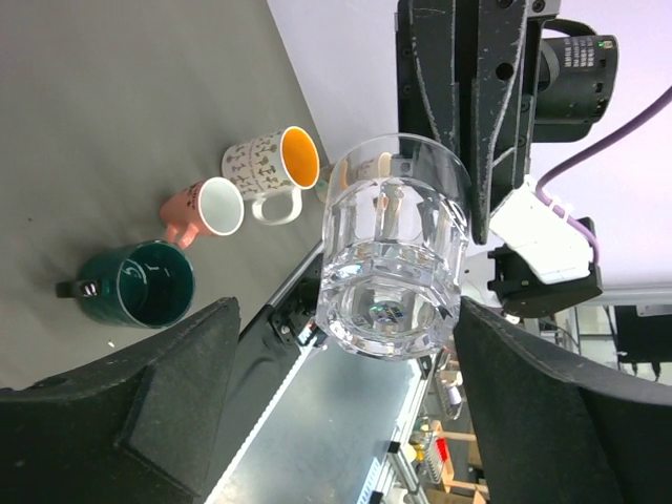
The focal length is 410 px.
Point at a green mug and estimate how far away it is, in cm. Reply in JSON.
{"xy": [137, 286], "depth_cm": 45.7}
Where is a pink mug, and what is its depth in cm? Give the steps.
Pixel: (208, 209)
Edges: (165, 222), (242, 200)
Size in the image = sqrt((242 - 165)**2 + (222 - 200)**2) = 80 px
Physical size ~ 9.6 cm
Depth = focal length * physical size / size in the image = 410 * 9.6 / 80 = 49.2 cm
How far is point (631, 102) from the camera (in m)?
0.64
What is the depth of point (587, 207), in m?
0.76
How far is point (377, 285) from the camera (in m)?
0.12
